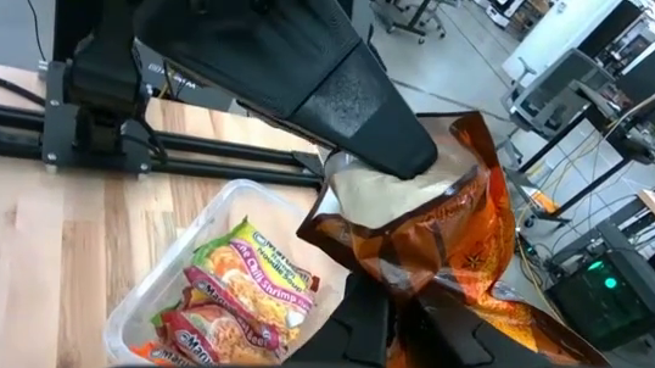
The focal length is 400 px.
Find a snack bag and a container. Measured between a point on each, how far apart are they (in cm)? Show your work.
Snack bag: at (214, 338), depth: about 36.0 cm
Container: at (244, 199), depth: about 49.0 cm
Difference in the image plane: about 13.4 cm
Depth difference = 49.0 - 36.0 = 13.0 cm
Total distance = sqrt(difference in the image plane^2 + depth difference^2) = sqrt(13.4^2 + 13.0^2) = 18.7 cm
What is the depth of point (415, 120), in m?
0.104
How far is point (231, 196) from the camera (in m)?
0.467
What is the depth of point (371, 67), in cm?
10.4
